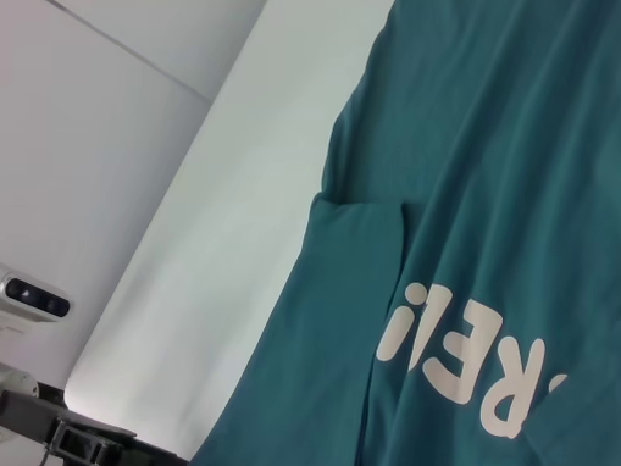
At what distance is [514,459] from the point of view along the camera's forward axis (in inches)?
13.47

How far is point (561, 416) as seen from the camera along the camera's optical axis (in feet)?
1.07

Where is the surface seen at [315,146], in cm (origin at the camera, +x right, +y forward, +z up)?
(0.4, 65.6, 7.7)

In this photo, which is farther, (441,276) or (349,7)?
(349,7)

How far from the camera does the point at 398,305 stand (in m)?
0.44

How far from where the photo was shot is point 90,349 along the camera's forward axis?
0.92 meters

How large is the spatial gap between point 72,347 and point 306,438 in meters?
0.62

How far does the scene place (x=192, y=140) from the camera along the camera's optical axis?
102.3 cm

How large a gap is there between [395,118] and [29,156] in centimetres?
56.4

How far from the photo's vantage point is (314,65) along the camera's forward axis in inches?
28.88

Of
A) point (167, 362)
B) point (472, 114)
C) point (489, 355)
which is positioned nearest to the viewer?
point (489, 355)

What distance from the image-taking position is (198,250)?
766 mm

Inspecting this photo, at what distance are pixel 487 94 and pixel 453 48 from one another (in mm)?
80

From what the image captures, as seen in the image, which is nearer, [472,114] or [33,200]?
[472,114]

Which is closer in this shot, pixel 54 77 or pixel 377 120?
pixel 377 120

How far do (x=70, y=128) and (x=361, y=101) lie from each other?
50.1cm

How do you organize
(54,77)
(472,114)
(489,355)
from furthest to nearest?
(54,77)
(472,114)
(489,355)

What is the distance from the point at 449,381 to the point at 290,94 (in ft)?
1.41

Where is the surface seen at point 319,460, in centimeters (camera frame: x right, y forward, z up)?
(0.5, 44.5, -13.6)

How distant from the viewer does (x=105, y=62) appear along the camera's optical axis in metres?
0.95

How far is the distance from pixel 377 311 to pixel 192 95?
63.0 centimetres

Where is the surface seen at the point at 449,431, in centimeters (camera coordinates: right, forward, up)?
(7.1, 37.9, -10.2)

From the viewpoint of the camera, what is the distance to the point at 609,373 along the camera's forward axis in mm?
317
